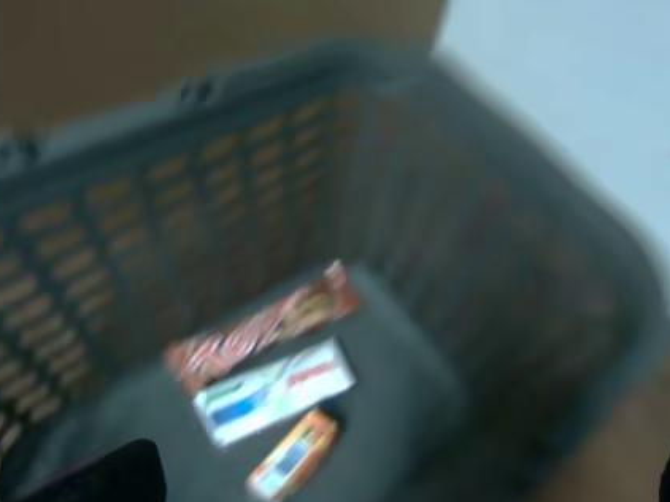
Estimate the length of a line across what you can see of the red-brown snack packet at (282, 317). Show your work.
Real span ≈ 18.2 cm
Edge pixels: (175, 374), (348, 283)
Apparent span = √((348 - 175)² + (374 - 283)²) = 195 px
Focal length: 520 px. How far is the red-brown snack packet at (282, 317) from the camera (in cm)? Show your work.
Depth = focal length × real span / apparent span = 520 × 18.2 / 195 = 48.5 cm
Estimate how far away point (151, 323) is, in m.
0.42
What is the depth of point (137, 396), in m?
0.44
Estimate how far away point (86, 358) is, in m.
0.40
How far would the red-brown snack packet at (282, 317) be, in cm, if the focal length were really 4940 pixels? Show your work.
Depth = focal length × real span / apparent span = 4940 × 18.2 / 195 = 461.1 cm
